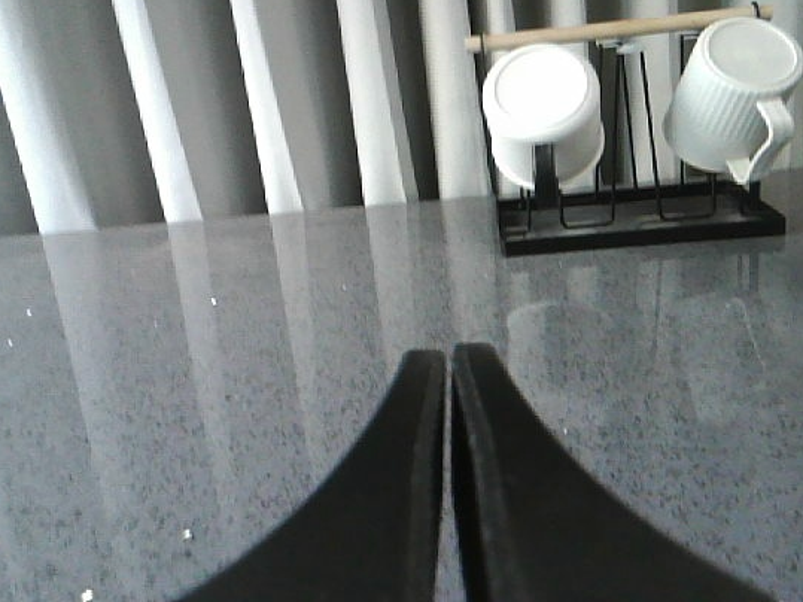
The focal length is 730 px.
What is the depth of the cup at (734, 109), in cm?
53.6
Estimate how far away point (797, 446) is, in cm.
32.6
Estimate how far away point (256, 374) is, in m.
0.448
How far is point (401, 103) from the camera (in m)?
0.766
